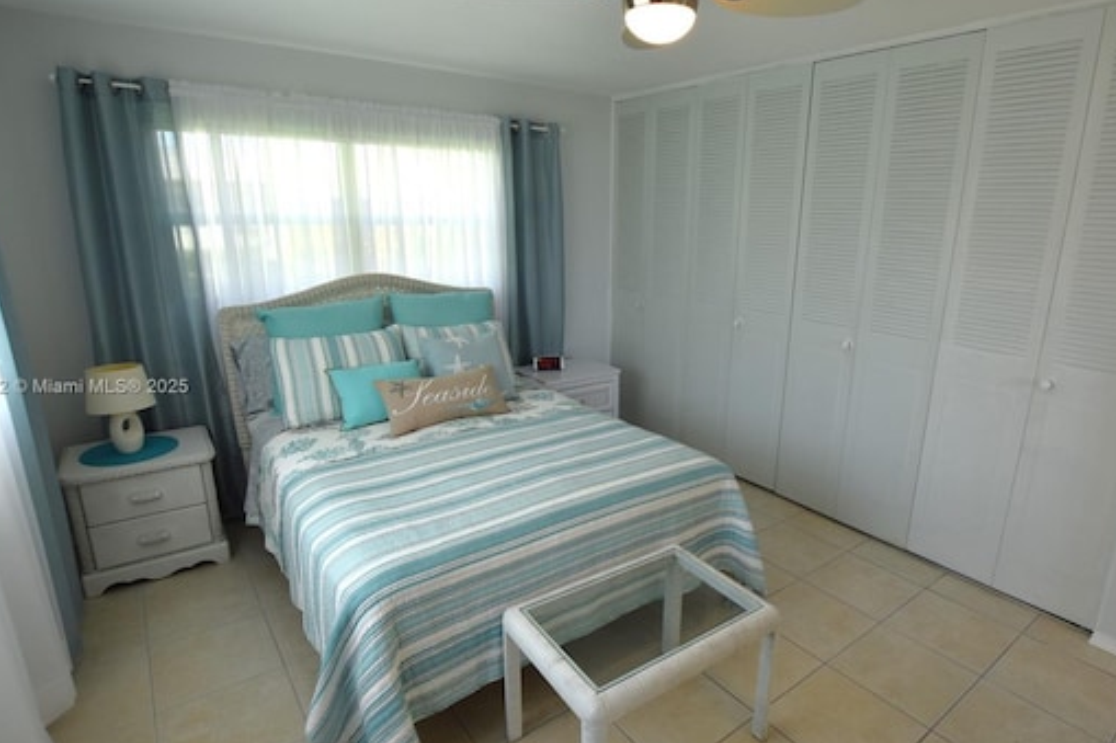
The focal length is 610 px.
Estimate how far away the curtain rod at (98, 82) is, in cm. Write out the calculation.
Opposite edges: (48, 78), (147, 83)
Real size ≈ 38.2 cm
Size in the image = √((147 - 48)² + (83 - 78)²) = 99 px
Distance from the camera = focal length · real size / size in the image = 610 · 38.2 / 99 = 235.4 cm
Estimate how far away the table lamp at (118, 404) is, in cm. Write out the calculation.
Opposite edges: (123, 362), (123, 454)
Real size ≈ 35.0 cm
Size in the image = 454 - 362 = 92 px
Distance from the camera = focal length · real size / size in the image = 610 · 35.0 / 92 = 232.1 cm
